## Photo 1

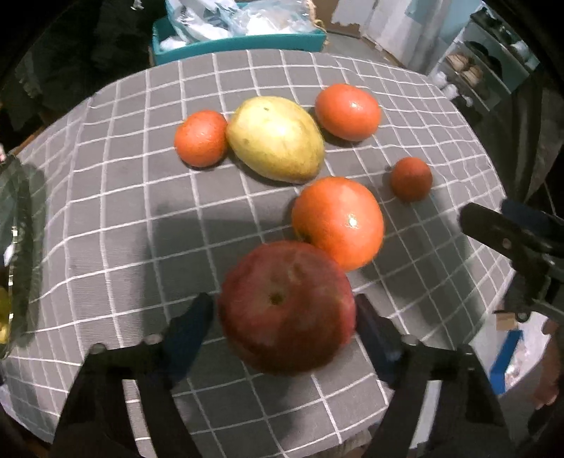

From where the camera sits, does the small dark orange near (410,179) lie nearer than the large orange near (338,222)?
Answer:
no
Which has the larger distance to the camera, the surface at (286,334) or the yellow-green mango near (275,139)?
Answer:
the yellow-green mango near (275,139)
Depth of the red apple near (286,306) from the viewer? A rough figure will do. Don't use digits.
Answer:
eighty-seven millimetres
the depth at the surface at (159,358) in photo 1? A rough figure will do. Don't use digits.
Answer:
sixty millimetres
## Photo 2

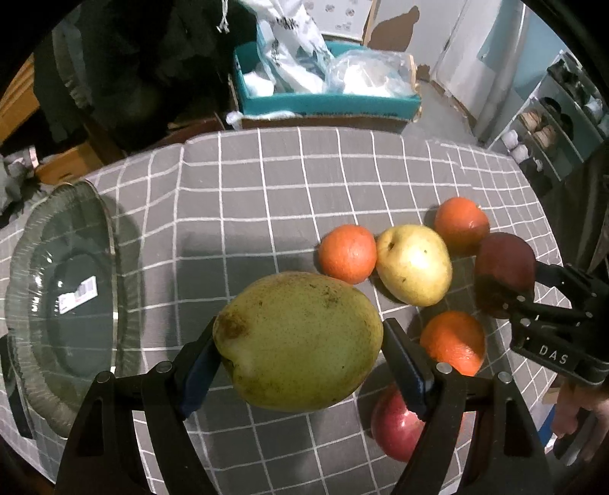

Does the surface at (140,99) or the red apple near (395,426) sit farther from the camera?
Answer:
the surface at (140,99)
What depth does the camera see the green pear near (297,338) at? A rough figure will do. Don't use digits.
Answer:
seventy-five millimetres
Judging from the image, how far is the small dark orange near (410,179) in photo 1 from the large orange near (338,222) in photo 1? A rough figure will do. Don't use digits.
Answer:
one hundred fourteen millimetres
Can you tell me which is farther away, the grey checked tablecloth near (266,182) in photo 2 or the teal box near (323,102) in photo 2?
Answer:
the teal box
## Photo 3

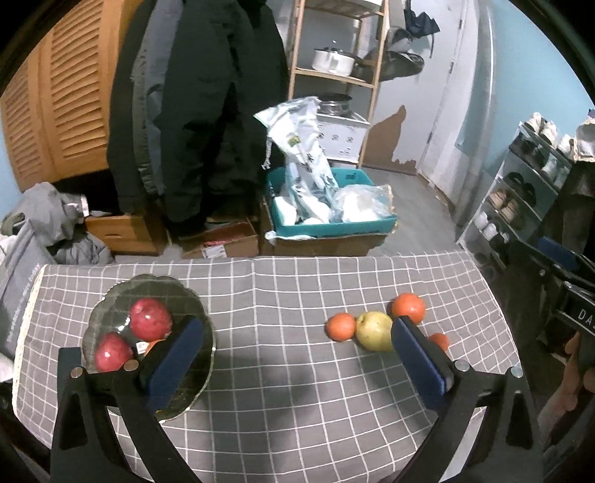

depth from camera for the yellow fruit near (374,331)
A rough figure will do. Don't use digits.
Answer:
three hundred fourteen millimetres
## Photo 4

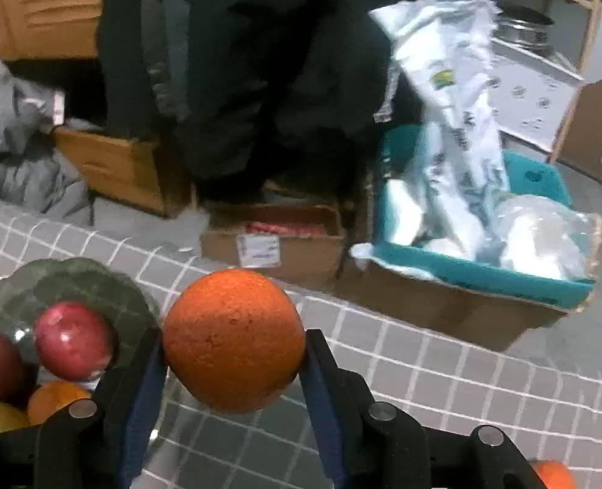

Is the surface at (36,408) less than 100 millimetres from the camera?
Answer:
no
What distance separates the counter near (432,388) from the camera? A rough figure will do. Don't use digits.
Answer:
three hundred ten millimetres
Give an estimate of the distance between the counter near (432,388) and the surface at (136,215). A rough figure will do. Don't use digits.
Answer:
eight hundred thirty millimetres
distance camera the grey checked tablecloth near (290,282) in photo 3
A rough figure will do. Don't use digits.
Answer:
four hundred six millimetres
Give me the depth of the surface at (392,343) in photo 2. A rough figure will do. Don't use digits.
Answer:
eighty-nine millimetres
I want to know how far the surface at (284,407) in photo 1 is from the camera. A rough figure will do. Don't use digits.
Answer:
one hundred thirteen millimetres
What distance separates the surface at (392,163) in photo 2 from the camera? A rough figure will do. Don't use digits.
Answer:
two hundred thirty-seven millimetres
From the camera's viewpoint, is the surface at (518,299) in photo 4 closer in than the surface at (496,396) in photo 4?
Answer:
no
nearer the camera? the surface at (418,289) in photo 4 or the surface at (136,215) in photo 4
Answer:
the surface at (418,289) in photo 4
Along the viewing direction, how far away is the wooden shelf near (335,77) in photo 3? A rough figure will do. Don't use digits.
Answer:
five hundred eighty-two millimetres
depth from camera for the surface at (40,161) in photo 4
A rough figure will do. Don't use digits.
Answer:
seven hundred forty-one millimetres
